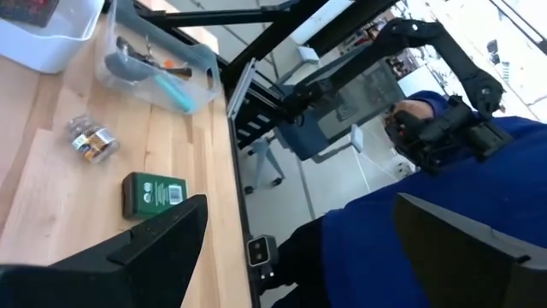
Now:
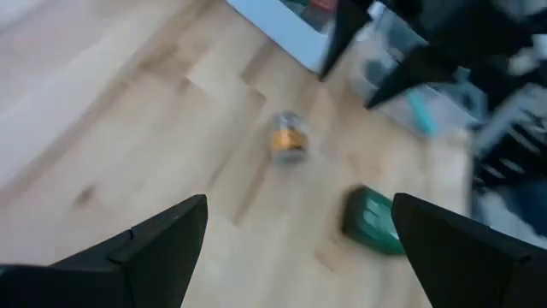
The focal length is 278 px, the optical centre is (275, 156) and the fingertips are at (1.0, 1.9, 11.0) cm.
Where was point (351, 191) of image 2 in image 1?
[126, 179]
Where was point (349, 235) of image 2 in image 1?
[130, 219]
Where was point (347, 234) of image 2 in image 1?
[128, 219]
